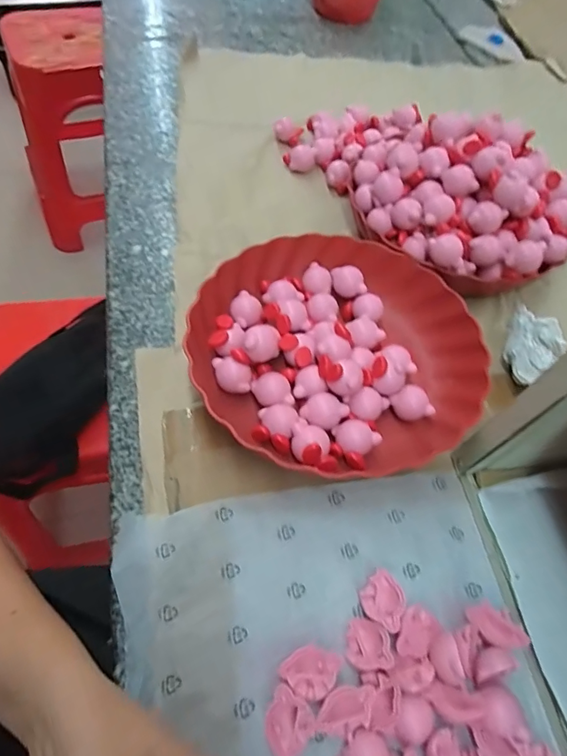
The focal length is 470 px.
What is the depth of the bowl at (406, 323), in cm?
39.8
